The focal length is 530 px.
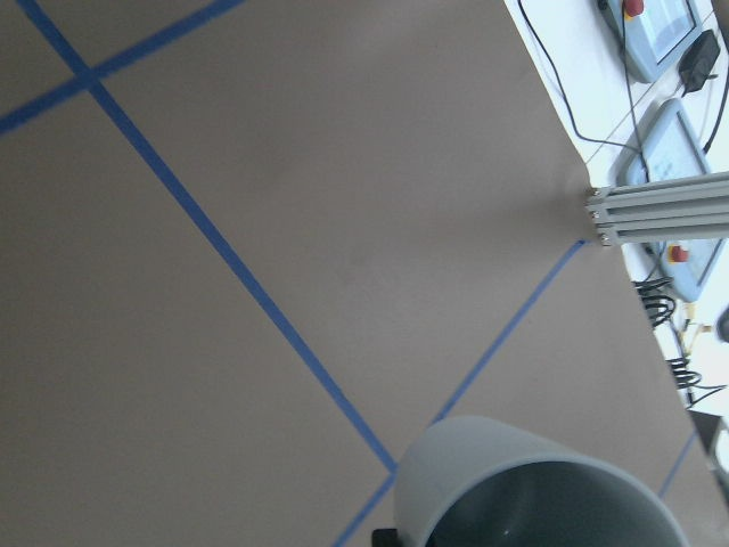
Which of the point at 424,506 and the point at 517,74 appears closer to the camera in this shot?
the point at 424,506

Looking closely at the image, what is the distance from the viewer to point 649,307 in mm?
797

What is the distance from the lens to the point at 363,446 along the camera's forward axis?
45.8cm

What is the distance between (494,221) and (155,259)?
0.34 metres

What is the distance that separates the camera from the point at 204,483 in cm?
38.1

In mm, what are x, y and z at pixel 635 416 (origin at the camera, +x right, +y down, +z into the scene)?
(355, 184, 695)

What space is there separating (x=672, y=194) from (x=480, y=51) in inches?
9.60

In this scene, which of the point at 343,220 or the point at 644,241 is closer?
the point at 343,220

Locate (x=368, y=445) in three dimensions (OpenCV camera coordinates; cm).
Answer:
(0.3, 14.6, 46.0)

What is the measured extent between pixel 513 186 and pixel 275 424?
344mm

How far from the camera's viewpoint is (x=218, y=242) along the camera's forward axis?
0.39 metres

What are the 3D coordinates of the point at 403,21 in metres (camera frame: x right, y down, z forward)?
(0.035, -0.232, 0.481)

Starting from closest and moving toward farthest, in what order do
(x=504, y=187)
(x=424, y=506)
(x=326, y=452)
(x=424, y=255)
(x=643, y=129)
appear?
(x=424, y=506) < (x=326, y=452) < (x=424, y=255) < (x=504, y=187) < (x=643, y=129)

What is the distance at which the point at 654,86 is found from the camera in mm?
905

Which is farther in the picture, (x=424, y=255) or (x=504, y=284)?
(x=504, y=284)

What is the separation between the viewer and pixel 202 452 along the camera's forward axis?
14.97 inches

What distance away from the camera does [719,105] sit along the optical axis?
1028 millimetres

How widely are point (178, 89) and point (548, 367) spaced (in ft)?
1.53

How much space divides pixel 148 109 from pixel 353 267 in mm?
196

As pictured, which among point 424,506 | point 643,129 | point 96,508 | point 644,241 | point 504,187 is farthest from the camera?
point 643,129

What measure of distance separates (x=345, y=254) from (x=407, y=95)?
161mm

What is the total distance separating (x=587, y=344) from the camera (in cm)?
63.5

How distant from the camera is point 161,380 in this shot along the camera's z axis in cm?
36.4
